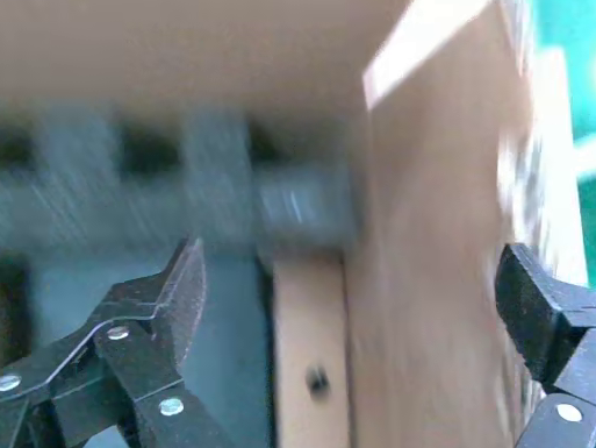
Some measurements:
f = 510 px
Prompt: Which sits closer to the camera, point x=244, y=277 or point x=110, y=198, in this frame? Return JSON.
Response: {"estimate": "point x=110, y=198"}

Prompt: Taking depth into account, what's the distance between point x=214, y=225 and point x=5, y=203? Report lengths in inches. Return JSON.
Response: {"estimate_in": 4.7}

Prompt: Please report the distance between the lens and point x=273, y=308. Report lengths in inches. Return JSON.
Response: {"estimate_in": 14.4}

Prompt: Of point x=5, y=203 and point x=51, y=313, which has the smaller depth? Return JSON.
Response: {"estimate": "point x=5, y=203"}

Prompt: Estimate how far point x=51, y=313 lies from point x=110, y=198 in the physical scene. Report lengths in inches. Return JSON.
Response: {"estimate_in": 4.2}

Prompt: what depth is point x=214, y=225 at
Report lengths in inches. Return JSON.
Response: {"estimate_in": 12.3}

Prompt: Along the viewing direction, how far away is point x=253, y=406? Report lengths in inches. Return JSON.
Response: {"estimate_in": 14.2}

